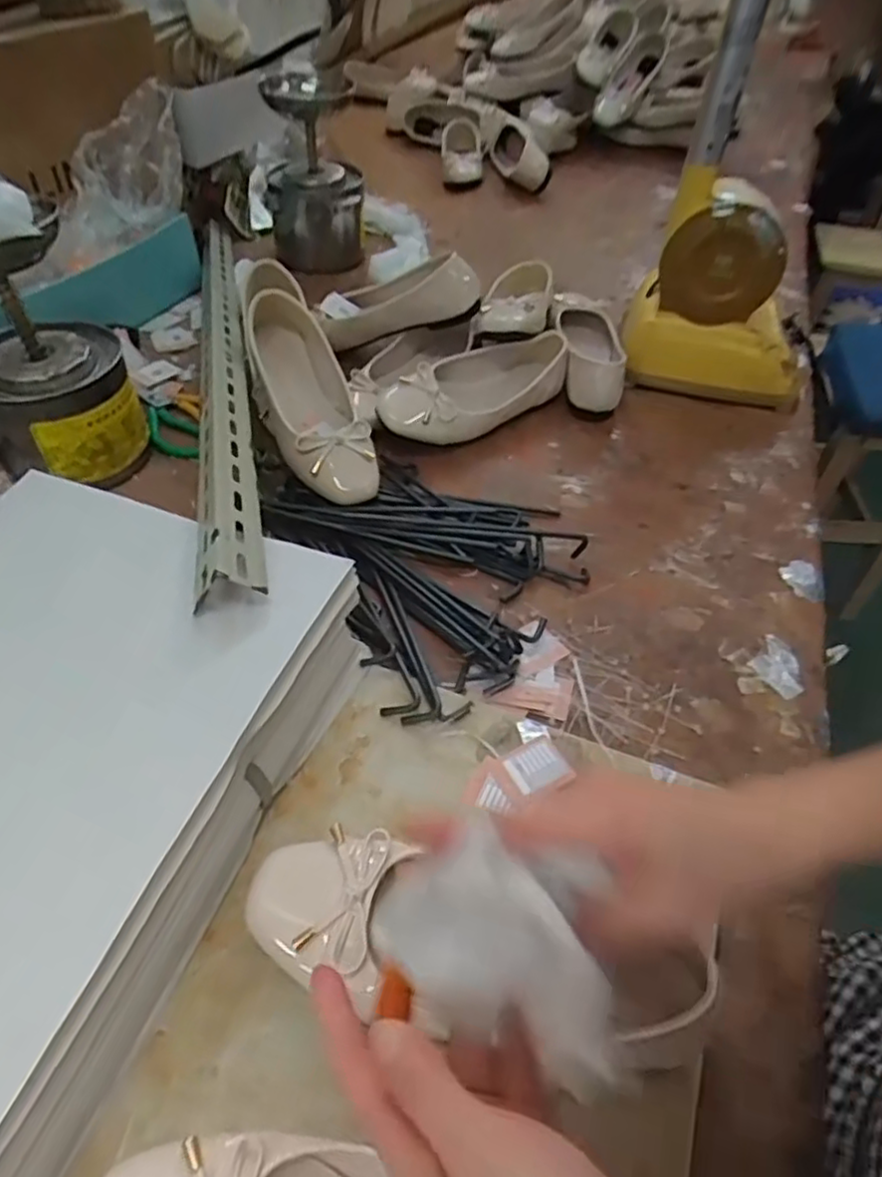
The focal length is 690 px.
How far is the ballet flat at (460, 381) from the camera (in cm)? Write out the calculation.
Opposite edges: (379, 418), (566, 365)
True size ≈ 21.3 cm
Size in the image = √((566 − 379)² + (418 − 365)²) = 194 px
Distance = focal length × true size / size in the image = 690 × 21.3 / 194 = 75.8 cm
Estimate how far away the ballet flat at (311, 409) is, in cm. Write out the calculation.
Opposite edges: (259, 292), (360, 504)
True size ≈ 23.3 cm
Size in the image = √((360 − 259)² + (504 − 292)²) = 235 px
Distance = focal length × true size / size in the image = 690 × 23.3 / 235 = 68.4 cm
